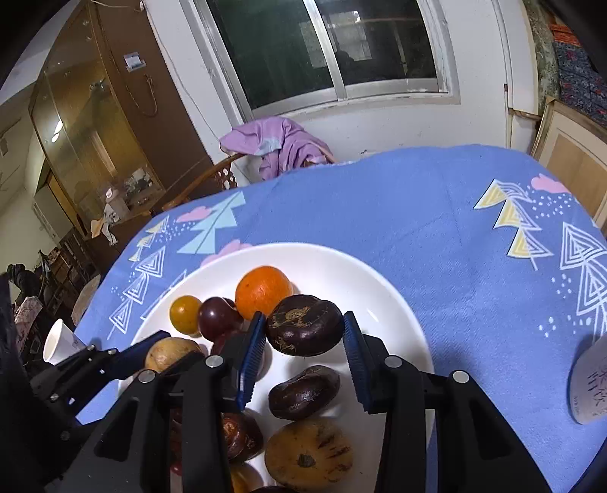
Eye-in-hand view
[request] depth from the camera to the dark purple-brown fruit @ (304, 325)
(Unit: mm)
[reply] The depth is 107 mm.
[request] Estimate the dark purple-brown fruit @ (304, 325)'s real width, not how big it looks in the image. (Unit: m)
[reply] 0.039 m, roughly.
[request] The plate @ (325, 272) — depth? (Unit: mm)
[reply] I'd say 189 mm.
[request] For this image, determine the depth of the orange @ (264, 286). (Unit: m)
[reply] It's about 0.171 m away.
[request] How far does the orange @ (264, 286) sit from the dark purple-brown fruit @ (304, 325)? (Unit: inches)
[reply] Estimated: 2.8 in.
